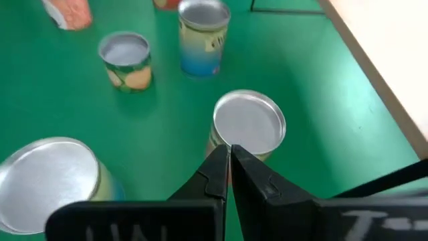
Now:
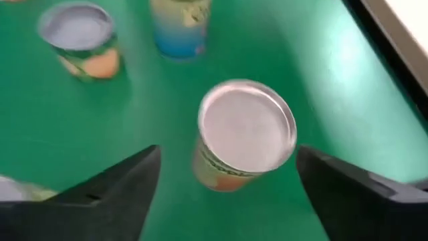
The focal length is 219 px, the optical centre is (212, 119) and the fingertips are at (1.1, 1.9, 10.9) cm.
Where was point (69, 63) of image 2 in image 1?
[116, 76]
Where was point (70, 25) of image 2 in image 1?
[119, 48]
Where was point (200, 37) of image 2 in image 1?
[217, 60]
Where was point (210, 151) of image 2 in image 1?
[221, 138]
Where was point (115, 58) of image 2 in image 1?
[149, 74]
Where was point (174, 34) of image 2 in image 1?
[197, 57]
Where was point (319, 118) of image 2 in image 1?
[315, 131]
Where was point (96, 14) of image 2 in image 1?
[139, 41]
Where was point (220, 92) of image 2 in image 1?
[229, 98]
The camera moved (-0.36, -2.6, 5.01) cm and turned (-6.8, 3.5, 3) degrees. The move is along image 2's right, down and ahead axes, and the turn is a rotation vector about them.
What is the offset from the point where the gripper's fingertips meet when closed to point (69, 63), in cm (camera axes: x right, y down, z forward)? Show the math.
Match in image 1: (116, 76)
Lens distortion: small
Corrected for the turn = (116, 76) rotated by (6.8, -3.5, -3) degrees = (93, 52)
Parallax in x = 93 - 69 = 24 px
Pixels from centre = 93 - 212 = -119 px
Depth = (focal length * move right - pixels from centre * move ahead) / parallax = (219 * (-0.36) - (-119) * 5.01) / 24 = (-78.84 - (-596.19)) / 24 = 517.35 / 24 = 21.6 cm
Right of the camera ≈ -14.3 cm
Down from the camera ≈ -5.6 cm
From the fingertips = (right, down, depth) - fingertips = (-14.3, -5.6, 21.6) - (1.1, 1.9, 10.9) = (-15.4, -7.5, 10.7) cm
Between the fingers? no
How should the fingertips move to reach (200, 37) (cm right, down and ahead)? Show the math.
Match in image 1: (217, 60)
Lens distortion: small
Corrected for the turn = (217, 60) rotated by (6.8, -3.5, -3) degrees = (200, 31)
Parallax in y = 31 - 37 = -6 px, too small to triangulate
Depth ≈ 26.9 cm
Right of the camera = (x - centre x) * depth / focal length = (200 - 212) * 26.9 / 219 = -1.5 cm
Down from the camera = (y - centre y) * depth / focal length = (37 - 119) * 26.9 / 219 = -10.1 cm
From the fingertips = (right, down, depth) - fingertips = (-1.5, -10.1, 26.9) - (1.1, 1.9, 10.9) = (-2.6, -12.0, 16.0) cm
Between the fingers? no
